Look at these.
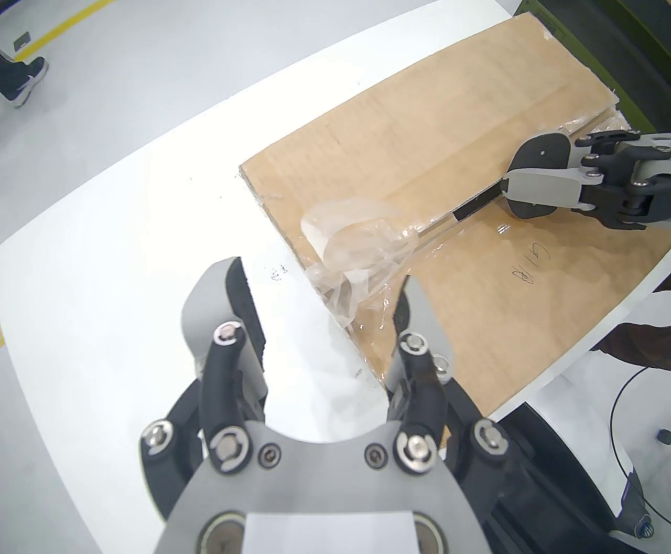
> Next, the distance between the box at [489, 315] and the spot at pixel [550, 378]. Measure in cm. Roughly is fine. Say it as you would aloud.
twenty-six centimetres
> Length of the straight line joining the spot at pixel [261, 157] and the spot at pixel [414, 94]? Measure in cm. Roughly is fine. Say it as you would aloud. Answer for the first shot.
thirteen centimetres
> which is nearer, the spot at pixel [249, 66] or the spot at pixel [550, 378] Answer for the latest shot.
the spot at pixel [550, 378]
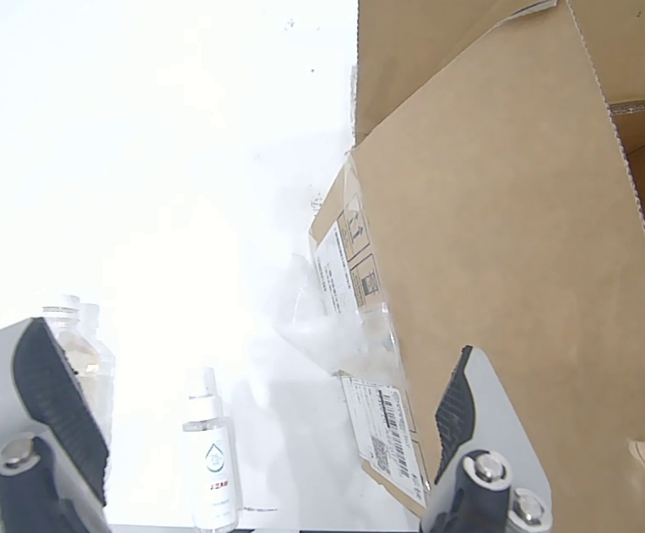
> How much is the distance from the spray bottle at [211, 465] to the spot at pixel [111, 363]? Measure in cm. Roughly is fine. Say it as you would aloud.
thirteen centimetres
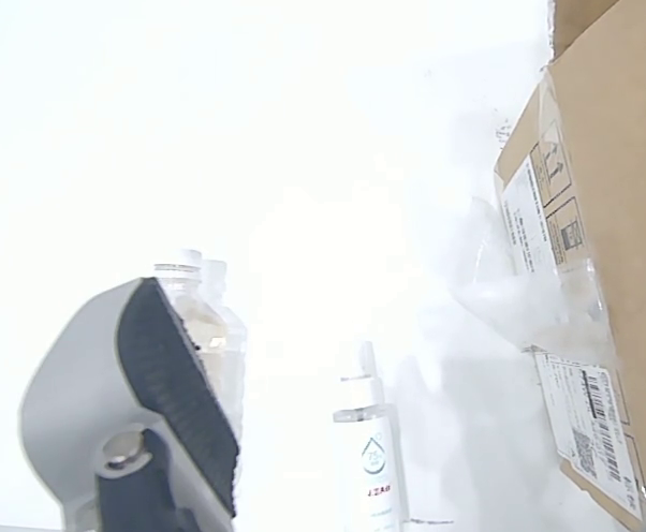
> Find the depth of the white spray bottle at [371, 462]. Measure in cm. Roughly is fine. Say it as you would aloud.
thirty-three centimetres
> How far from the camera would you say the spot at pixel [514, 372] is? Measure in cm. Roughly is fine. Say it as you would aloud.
thirty-six centimetres
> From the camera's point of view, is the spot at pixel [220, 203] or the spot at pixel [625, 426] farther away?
the spot at pixel [220, 203]
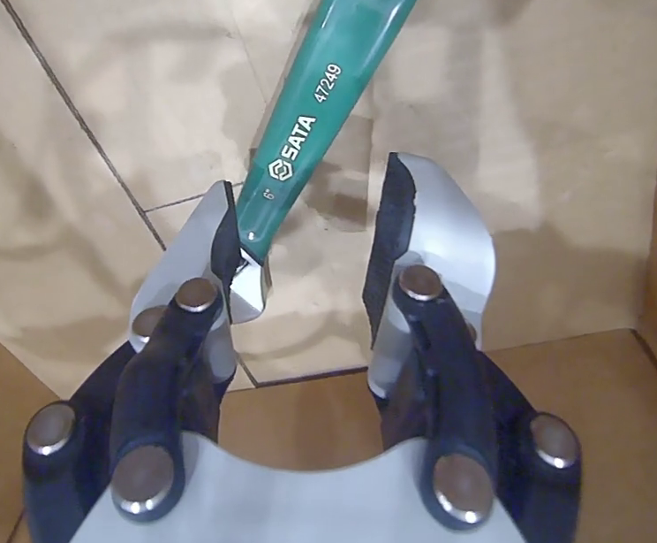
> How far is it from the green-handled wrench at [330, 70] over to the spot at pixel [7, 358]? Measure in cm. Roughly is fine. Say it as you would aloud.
twenty-two centimetres
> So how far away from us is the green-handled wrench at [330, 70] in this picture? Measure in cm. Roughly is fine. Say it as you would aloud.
ten centimetres
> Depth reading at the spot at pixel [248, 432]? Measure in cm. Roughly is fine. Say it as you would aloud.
twenty-one centimetres
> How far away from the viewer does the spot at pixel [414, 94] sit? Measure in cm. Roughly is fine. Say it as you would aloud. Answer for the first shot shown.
twenty centimetres
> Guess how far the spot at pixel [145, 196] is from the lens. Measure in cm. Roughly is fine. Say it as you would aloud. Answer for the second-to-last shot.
forty-two centimetres
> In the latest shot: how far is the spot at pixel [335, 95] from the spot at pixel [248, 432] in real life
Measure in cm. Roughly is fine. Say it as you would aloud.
sixteen centimetres
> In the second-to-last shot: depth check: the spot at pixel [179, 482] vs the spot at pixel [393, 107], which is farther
the spot at pixel [393, 107]
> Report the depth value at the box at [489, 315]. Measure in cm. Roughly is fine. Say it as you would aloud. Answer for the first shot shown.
eighteen centimetres
